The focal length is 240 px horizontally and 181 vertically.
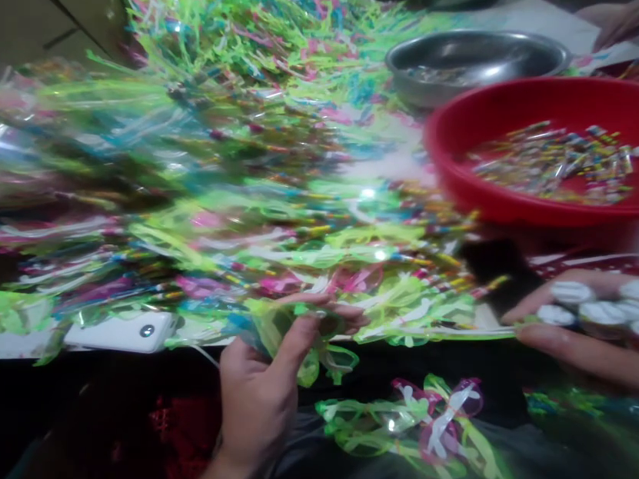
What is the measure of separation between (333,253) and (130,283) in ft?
0.984

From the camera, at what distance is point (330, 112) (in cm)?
61.1

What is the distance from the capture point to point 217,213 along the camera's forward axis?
305 millimetres

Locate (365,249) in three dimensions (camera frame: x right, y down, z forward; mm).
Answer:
(59, 17, 309)

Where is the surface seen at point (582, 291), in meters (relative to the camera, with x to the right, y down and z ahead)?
(0.113, 0.030, 0.103)

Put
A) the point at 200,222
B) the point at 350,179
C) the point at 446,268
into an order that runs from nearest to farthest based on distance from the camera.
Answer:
the point at 200,222 → the point at 446,268 → the point at 350,179

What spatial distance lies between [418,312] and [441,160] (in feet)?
0.876

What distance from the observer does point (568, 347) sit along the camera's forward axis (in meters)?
0.104

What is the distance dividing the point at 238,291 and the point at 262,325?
175mm

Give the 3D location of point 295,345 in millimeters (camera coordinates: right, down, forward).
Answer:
(-16, 91, 155)

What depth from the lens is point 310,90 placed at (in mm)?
657

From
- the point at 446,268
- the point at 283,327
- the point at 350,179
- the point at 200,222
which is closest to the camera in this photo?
the point at 283,327

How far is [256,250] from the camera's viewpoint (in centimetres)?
31.9

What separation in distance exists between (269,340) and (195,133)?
1.000 ft

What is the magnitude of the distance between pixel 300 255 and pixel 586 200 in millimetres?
425

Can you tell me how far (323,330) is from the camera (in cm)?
18.6

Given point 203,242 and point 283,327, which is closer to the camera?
point 283,327

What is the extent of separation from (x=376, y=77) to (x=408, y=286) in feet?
2.361

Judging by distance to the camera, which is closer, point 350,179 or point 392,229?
point 392,229

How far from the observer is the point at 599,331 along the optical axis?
0.100 metres

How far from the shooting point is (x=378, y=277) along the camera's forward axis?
32.1 cm

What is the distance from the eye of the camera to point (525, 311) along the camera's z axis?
12.3cm
